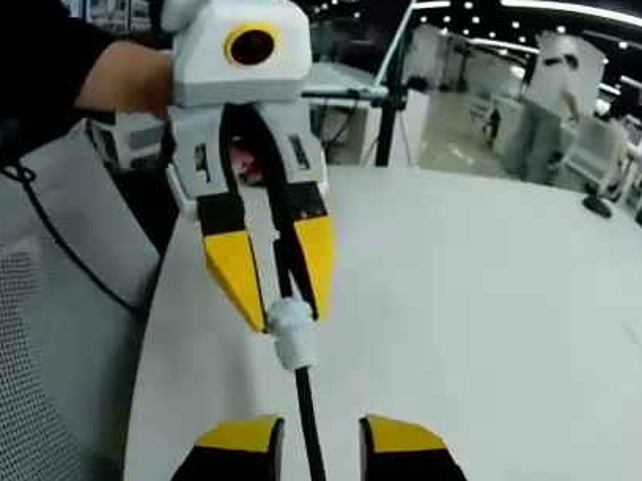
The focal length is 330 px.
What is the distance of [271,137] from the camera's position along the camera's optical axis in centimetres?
18.5

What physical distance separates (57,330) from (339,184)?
451mm

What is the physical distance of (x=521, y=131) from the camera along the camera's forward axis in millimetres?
2989

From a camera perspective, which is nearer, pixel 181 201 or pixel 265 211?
pixel 181 201

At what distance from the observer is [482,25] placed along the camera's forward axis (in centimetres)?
453.1

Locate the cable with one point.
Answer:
(317,464)

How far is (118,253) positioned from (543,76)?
3958 mm

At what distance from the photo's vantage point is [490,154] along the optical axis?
3660mm

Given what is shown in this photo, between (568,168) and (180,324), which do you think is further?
(568,168)

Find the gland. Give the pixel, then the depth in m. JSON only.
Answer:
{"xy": [291, 335], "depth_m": 0.141}

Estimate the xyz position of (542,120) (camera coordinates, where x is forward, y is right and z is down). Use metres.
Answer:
(2.739, 2.297, -1.265)

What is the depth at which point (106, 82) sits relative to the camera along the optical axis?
0.227m

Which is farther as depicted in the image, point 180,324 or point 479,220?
point 479,220

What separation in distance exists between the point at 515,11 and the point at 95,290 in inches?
251.69

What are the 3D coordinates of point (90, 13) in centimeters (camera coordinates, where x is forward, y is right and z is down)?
(172.2, -181.4, -187.9)

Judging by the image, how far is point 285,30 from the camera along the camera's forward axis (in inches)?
5.68

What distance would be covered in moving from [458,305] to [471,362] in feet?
0.245

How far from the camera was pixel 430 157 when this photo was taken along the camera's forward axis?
10.538 feet

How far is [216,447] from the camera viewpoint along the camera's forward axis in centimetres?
7.5
